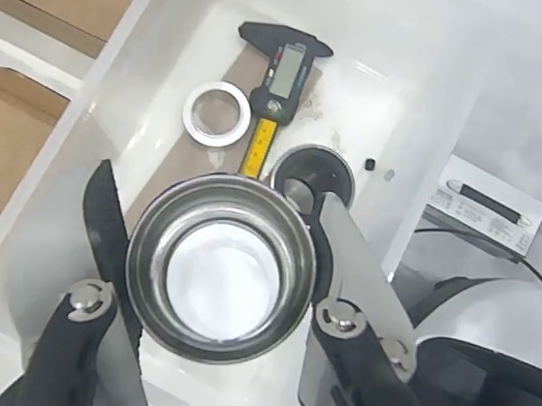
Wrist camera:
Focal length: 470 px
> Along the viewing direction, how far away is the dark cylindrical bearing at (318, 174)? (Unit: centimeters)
about 29.1cm
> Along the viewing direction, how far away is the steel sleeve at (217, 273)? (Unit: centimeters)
about 10.9cm
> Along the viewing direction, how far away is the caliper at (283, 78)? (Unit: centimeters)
about 33.8cm
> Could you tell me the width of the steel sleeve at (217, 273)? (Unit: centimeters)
about 4.4cm
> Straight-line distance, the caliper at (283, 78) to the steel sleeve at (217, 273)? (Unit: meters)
about 0.258m
